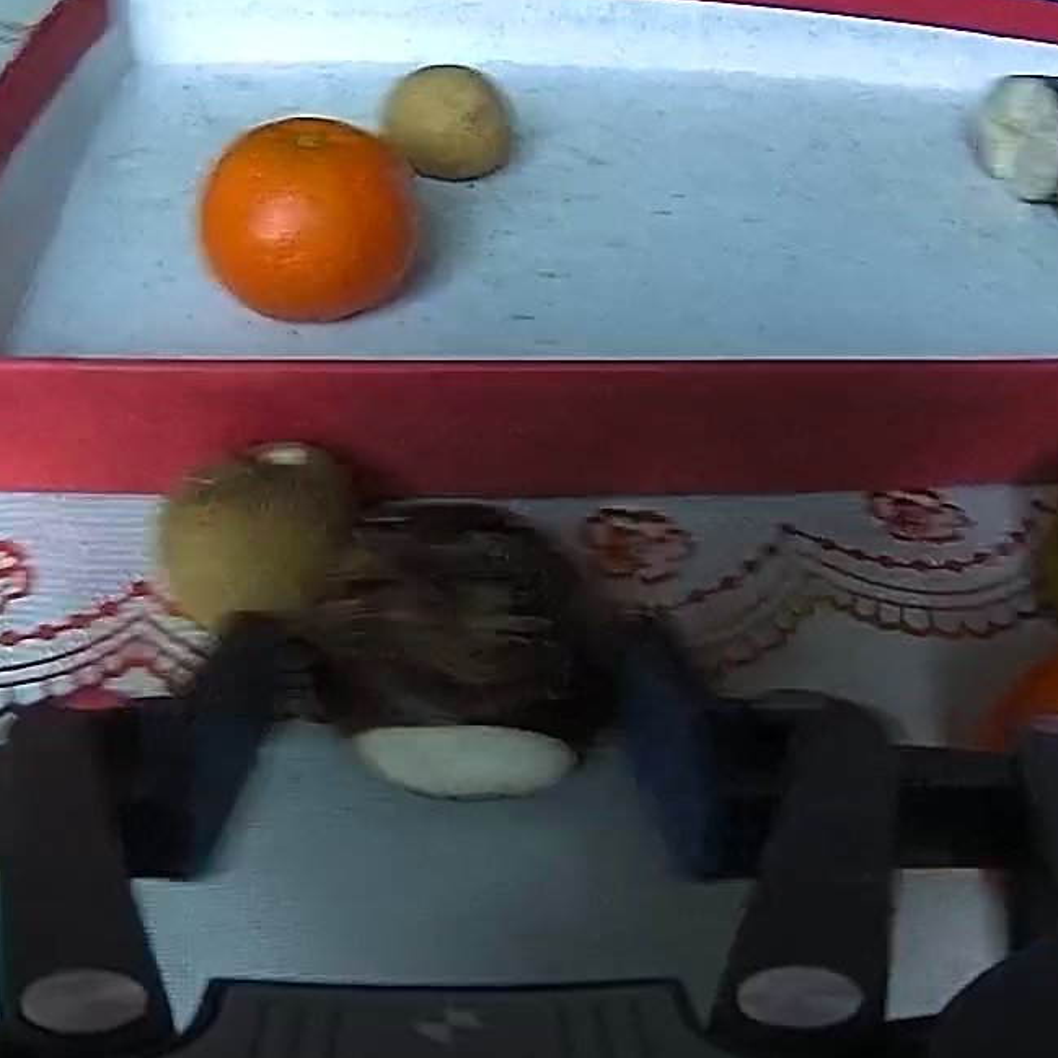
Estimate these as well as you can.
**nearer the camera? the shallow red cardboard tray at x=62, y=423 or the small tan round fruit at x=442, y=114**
The shallow red cardboard tray is in front.

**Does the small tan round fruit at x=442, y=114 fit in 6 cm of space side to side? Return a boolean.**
true

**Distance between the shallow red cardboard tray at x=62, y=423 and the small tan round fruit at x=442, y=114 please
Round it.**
approx 13 cm

